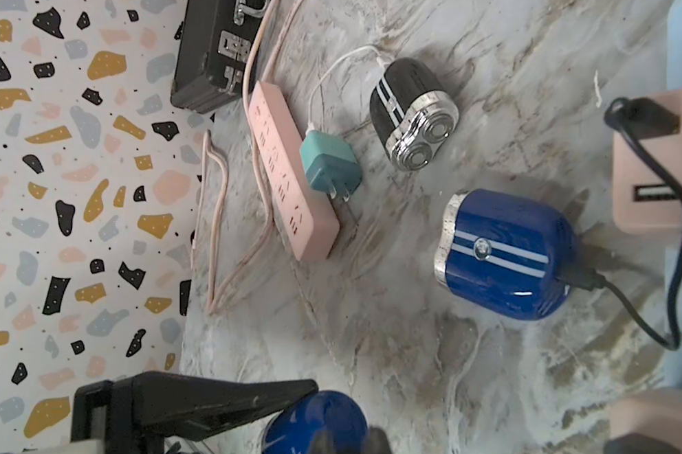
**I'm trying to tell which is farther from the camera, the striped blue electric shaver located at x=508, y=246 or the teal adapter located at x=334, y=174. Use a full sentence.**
Between the striped blue electric shaver located at x=508, y=246 and the teal adapter located at x=334, y=174, the one lying at greater depth is the teal adapter.

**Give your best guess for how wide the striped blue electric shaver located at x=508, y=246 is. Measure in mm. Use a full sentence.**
To fit around the striped blue electric shaver located at x=508, y=246, the fingers should spread 62 mm.

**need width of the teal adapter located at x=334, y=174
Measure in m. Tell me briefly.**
The teal adapter located at x=334, y=174 measures 0.055 m across.

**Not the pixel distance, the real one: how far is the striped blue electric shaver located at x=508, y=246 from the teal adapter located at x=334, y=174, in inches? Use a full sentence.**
The estimated distance from the teal adapter located at x=334, y=174 to the striped blue electric shaver located at x=508, y=246 is 7.0 in.

